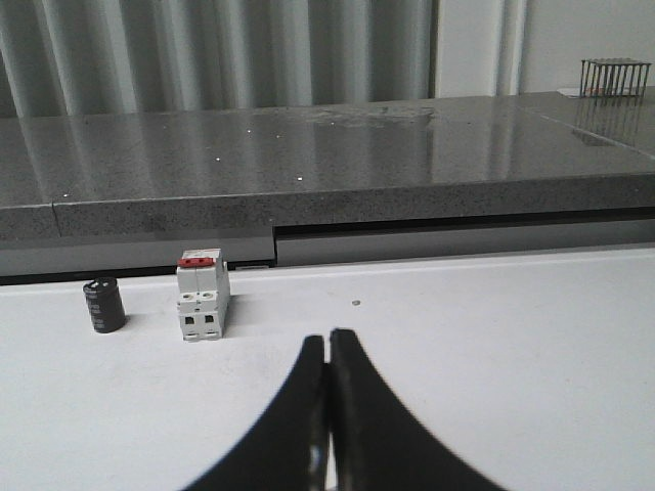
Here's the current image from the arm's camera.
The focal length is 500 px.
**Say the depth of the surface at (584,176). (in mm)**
556 millimeters

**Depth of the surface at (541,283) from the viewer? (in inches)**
21.1 inches

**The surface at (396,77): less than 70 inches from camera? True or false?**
true

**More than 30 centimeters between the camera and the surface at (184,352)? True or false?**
true

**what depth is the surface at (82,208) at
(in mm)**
538 millimeters

